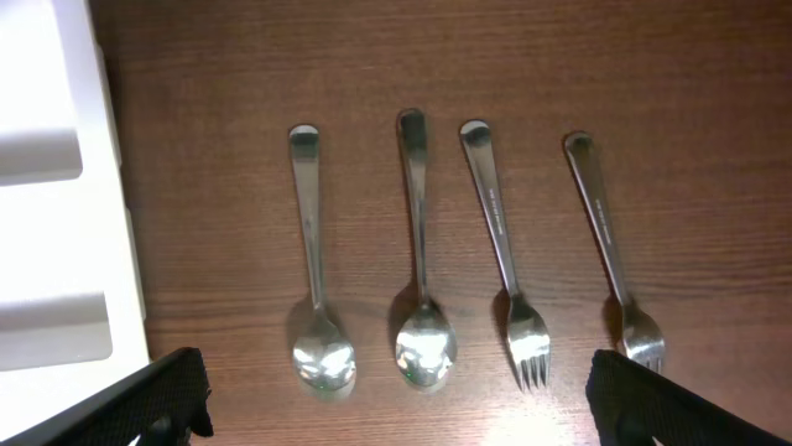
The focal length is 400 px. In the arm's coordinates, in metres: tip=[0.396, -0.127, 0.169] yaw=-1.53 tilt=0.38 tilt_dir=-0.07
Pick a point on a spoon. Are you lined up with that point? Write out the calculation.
Spoon: pixel (427, 338)
Spot straight below the gripper: (381, 260)
Error right in the picture: about 0.030 m
Error up in the picture: about -0.052 m
Picture right, in the arm's axes = (cos(yaw), sin(yaw)) = (cos(-1.53), sin(-1.53)) = (0.041, -0.999)
Picture up, in the arm's axes = (-sin(yaw), cos(yaw)) = (0.999, 0.041)
Move = error right * picture right + error up * picture up = 0.030 * (0.041, -0.999) + (-0.052) * (0.999, 0.041) = (-0.051, -0.032) m
New position = tip + move = (0.396, -0.127) + (-0.051, -0.032) = (0.345, -0.159) m
Distance to move = sqrt((-0.051)^2 + (-0.032)^2) = 0.060 m
Lined up (within 0.02 m)? 0.060 >= 0.02, so no
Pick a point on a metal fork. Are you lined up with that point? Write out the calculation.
Metal fork: pixel (526, 330)
Spot straight below the gripper: (381, 260)
Error right in the picture: about 0.097 m
Error up in the picture: about -0.047 m
Picture right, in the arm's axes = (cos(yaw), sin(yaw)) = (cos(-1.53), sin(-1.53)) = (0.041, -0.999)
Picture up, in the arm's axes = (-sin(yaw), cos(yaw)) = (0.999, 0.041)
Move = error right * picture right + error up * picture up = 0.097 * (0.041, -0.999) + (-0.047) * (0.999, 0.041) = (-0.043, -0.099) m
New position = tip + move = (0.396, -0.127) + (-0.043, -0.099) = (0.353, -0.226) m
Distance to move = sqrt((-0.043)^2 + (-0.099)^2) = 0.108 m
Lined up (within 0.02 m)? 0.108 >= 0.02, so no
